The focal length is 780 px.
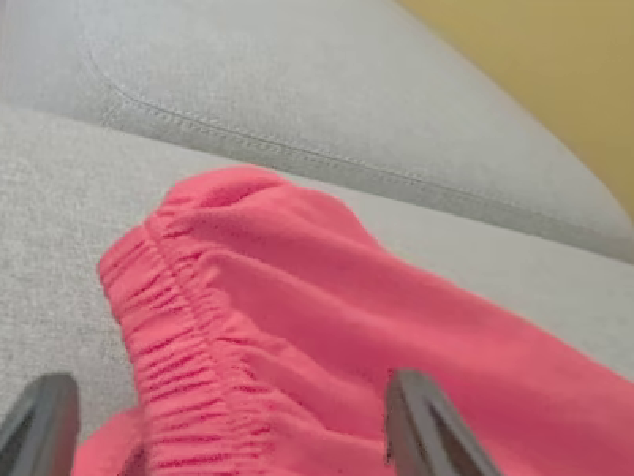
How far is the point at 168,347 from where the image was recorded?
5.76 inches

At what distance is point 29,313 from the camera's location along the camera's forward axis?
20.5cm

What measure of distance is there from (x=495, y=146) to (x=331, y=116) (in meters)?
0.170

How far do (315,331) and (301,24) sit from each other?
0.621m

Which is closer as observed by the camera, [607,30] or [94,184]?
[94,184]

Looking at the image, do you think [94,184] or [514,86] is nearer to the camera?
[94,184]

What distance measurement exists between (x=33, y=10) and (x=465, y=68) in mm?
479

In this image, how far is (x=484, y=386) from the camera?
18.8 centimetres

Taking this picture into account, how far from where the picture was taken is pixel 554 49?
101.4cm

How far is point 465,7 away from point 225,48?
0.677m

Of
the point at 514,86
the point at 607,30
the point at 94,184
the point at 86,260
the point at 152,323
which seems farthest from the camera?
the point at 514,86

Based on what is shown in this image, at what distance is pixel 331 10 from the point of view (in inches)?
33.96

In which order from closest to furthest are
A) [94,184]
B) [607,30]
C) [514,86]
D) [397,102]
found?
[94,184]
[397,102]
[607,30]
[514,86]

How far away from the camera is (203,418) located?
0.136 m

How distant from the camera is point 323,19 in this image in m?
0.803

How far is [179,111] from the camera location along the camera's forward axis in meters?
0.550

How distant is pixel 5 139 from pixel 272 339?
0.190 m

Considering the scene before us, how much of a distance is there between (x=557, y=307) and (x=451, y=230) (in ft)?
0.235

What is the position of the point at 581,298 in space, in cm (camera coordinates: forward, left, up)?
(39.8, -12.9, -3.1)

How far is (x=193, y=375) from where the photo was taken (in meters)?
0.142

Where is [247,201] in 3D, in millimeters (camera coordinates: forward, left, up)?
(174, 16, 8)

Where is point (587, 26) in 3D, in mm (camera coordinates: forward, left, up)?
(976, -311, 243)

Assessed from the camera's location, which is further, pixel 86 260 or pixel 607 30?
pixel 607 30
